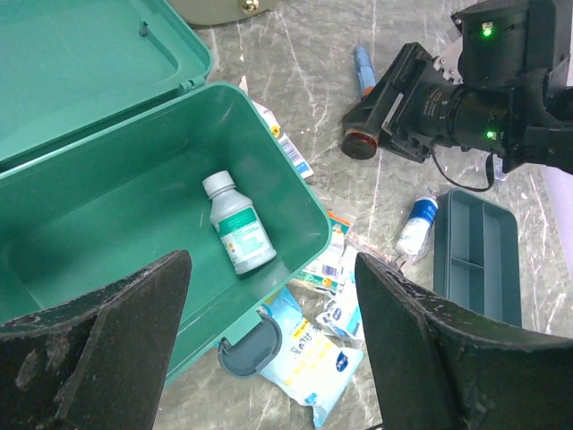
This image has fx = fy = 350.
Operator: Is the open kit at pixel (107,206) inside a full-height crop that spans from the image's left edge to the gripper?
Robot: Yes
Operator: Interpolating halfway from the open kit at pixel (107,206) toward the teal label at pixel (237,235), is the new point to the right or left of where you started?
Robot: Right
